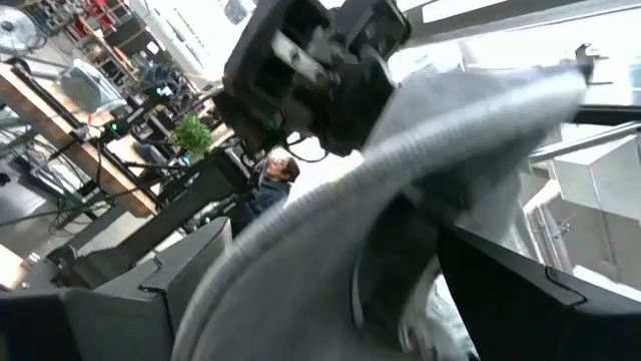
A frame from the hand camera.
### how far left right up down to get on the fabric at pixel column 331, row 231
left: 0.3 in, up: 0.7 in

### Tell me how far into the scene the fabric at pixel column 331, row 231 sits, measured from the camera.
about 3.1 in

